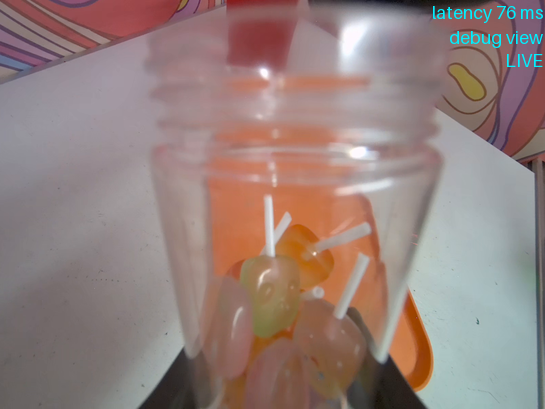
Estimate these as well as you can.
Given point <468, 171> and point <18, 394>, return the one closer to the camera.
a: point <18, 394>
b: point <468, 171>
a

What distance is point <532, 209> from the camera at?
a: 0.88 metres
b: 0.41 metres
b

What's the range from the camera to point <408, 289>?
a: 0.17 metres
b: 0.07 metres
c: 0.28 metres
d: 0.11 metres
c

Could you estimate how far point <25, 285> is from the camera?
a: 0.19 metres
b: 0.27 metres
a

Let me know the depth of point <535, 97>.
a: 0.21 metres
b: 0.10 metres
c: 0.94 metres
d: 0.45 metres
d

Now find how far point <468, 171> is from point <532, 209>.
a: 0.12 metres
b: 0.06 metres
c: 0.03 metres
a

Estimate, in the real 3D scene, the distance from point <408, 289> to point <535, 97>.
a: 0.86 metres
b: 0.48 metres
b

